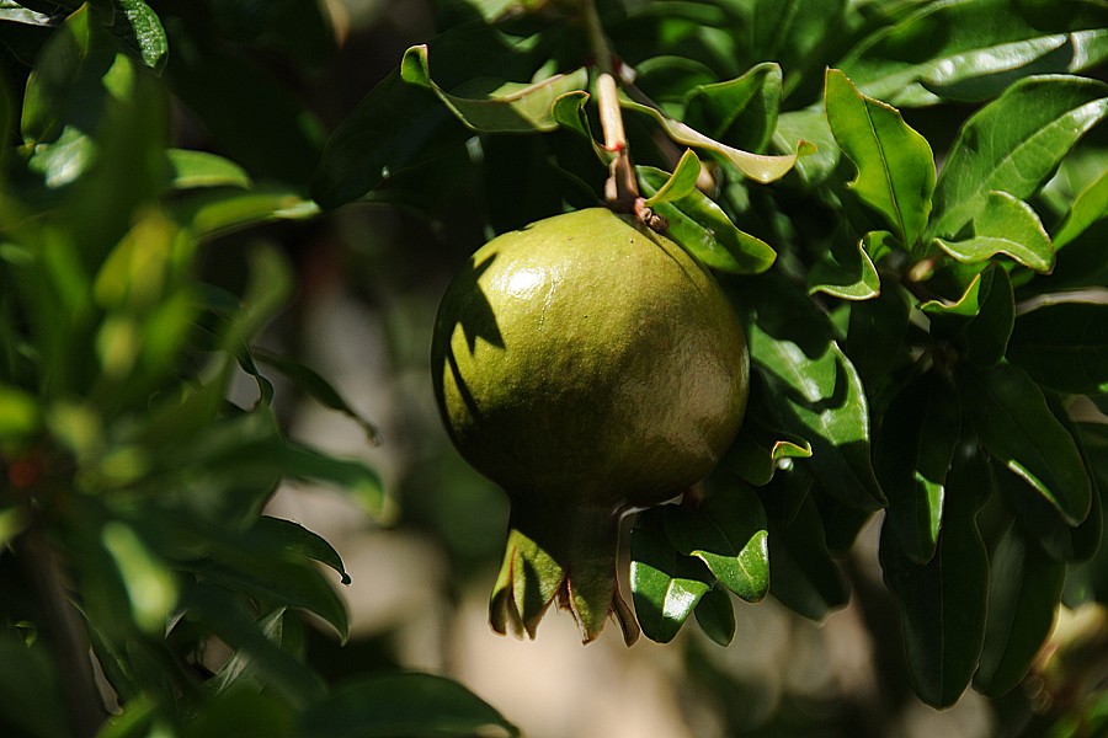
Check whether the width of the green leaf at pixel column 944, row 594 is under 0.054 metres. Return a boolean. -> true
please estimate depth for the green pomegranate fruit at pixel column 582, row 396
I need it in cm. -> 36.2 centimetres
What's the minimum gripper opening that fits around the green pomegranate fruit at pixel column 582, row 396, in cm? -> 6.3 centimetres
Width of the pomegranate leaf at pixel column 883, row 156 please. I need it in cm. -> 1.9 centimetres
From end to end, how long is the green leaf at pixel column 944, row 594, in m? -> 0.055 metres
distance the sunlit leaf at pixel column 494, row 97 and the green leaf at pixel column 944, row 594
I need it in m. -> 0.152 metres
